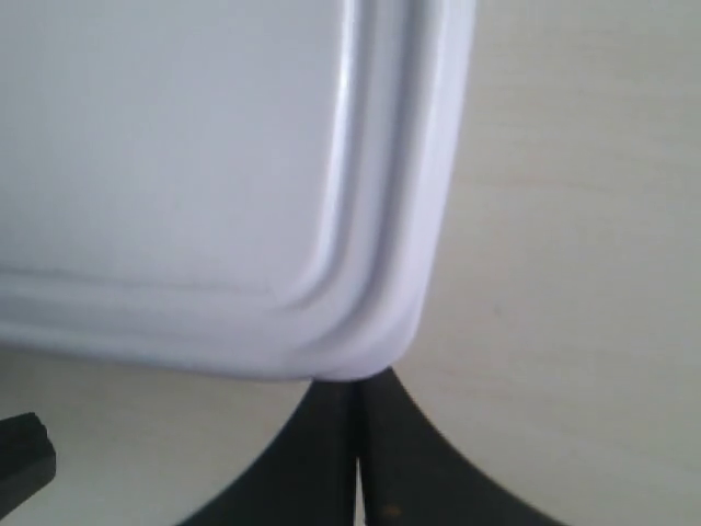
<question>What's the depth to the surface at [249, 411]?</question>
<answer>7.0 inches</answer>
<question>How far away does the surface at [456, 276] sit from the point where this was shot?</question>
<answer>5.9 inches</answer>
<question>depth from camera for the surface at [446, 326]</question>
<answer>6.0 inches</answer>
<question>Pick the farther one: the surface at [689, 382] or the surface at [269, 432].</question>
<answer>the surface at [269, 432]</answer>
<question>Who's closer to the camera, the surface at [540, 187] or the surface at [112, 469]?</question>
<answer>the surface at [540, 187]</answer>
